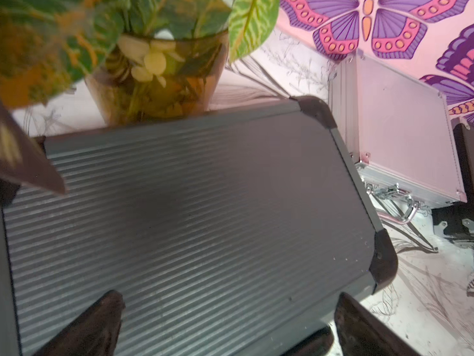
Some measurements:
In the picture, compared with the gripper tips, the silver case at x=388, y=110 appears higher.
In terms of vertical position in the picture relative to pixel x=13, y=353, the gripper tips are further up.
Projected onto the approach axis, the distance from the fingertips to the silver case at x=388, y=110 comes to 11.7 inches.
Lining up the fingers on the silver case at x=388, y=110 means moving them 10.1 inches to the right and 1.0 inches up.
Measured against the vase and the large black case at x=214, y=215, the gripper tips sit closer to the large black case.
